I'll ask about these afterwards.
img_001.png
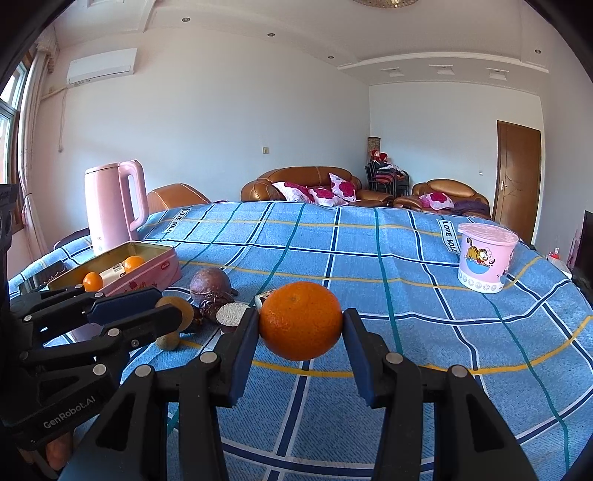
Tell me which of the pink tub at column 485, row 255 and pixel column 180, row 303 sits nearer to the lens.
Pixel column 180, row 303.
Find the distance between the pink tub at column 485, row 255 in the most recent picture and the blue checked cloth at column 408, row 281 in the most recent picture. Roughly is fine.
About 12 cm.
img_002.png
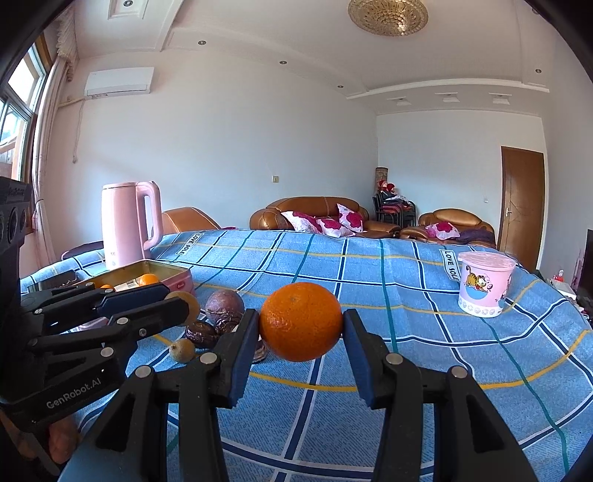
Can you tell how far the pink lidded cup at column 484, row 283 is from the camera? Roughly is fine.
About 24 cm.
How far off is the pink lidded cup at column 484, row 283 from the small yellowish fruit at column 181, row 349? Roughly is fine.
About 38 cm.
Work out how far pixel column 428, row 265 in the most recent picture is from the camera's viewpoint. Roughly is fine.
About 40 cm.
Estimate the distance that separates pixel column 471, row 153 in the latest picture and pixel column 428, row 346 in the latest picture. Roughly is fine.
About 427 cm.
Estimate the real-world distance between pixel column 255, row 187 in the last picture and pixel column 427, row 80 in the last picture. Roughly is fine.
About 316 cm.
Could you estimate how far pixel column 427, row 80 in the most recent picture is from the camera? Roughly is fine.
About 228 cm.
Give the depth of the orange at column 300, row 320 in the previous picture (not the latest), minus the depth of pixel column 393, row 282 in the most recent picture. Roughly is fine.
-26 cm.
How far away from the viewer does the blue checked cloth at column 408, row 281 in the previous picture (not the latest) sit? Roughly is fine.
About 28 cm.
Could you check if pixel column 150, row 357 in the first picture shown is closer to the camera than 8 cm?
Nope.
